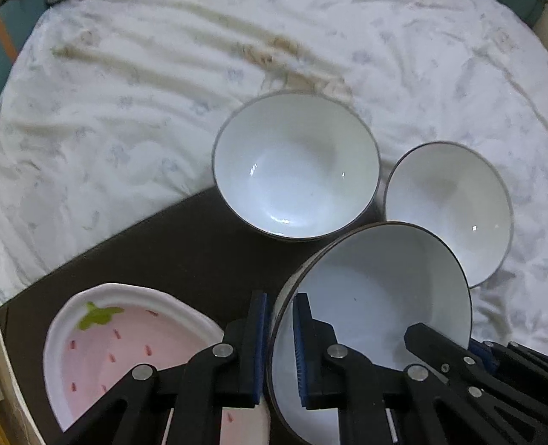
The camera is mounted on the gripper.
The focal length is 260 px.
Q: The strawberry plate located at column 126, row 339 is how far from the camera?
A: 17.1 cm
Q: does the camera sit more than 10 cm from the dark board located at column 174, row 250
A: Yes
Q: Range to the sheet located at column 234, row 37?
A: 26.9 cm
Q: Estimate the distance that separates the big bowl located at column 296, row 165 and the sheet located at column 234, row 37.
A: 20.6 cm
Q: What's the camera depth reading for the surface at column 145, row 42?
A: 27.7 cm
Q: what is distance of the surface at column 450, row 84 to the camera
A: 23.9 cm
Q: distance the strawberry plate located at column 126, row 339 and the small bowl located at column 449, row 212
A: 30.1 cm
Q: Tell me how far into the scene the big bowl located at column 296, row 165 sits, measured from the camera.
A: 21.5 cm
